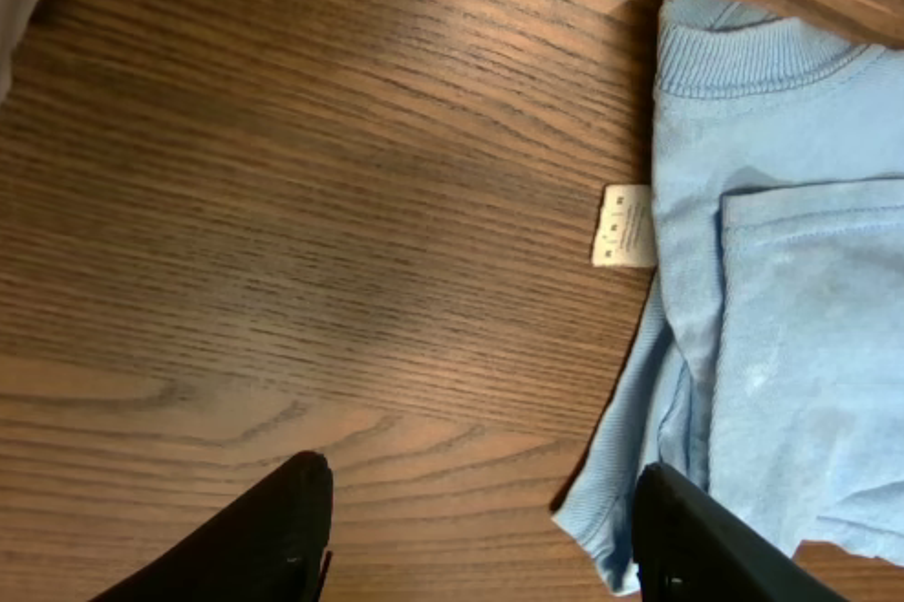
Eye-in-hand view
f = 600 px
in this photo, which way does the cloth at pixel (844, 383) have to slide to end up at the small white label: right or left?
left
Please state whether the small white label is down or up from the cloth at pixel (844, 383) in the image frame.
up
